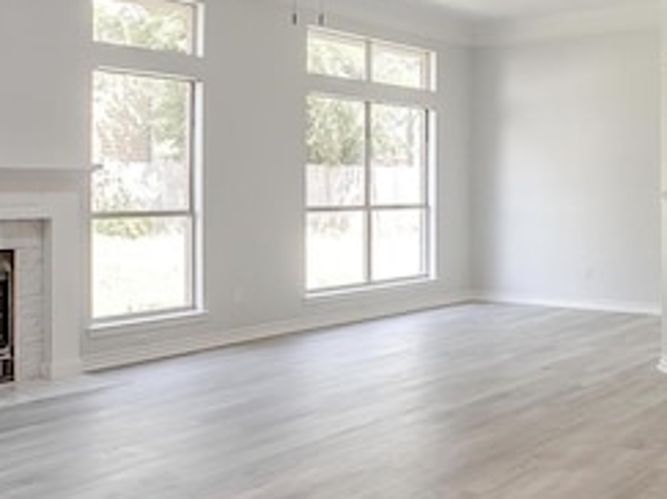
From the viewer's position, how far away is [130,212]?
23.2ft

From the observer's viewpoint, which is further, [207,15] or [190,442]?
[207,15]

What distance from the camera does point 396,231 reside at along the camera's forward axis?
9255 mm

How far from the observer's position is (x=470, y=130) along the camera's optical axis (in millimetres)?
9747

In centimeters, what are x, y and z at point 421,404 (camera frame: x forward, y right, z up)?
(524, 57, -96)

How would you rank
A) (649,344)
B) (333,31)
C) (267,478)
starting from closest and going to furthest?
(267,478)
(649,344)
(333,31)

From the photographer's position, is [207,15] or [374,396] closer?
[374,396]

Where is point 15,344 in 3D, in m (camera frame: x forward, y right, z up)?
(6.46, -2.07, -0.62)

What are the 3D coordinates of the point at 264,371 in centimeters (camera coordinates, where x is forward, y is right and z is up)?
(641, -43, -87)

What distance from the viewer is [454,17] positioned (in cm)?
918

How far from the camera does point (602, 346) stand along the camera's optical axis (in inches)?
264

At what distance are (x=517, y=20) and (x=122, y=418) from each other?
6096mm

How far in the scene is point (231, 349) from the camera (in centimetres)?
734

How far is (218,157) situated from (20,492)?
3.75m

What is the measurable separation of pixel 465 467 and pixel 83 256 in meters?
3.77

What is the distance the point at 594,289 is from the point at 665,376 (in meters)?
3.23

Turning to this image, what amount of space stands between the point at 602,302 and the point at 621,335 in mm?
1540

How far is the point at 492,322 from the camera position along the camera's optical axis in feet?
26.8

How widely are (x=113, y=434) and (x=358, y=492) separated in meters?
1.75

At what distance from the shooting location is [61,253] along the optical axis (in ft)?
21.6

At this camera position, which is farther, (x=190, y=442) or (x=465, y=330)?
(x=465, y=330)

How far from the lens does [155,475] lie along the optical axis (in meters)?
4.26

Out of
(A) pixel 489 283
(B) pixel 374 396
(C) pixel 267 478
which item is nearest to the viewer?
(C) pixel 267 478
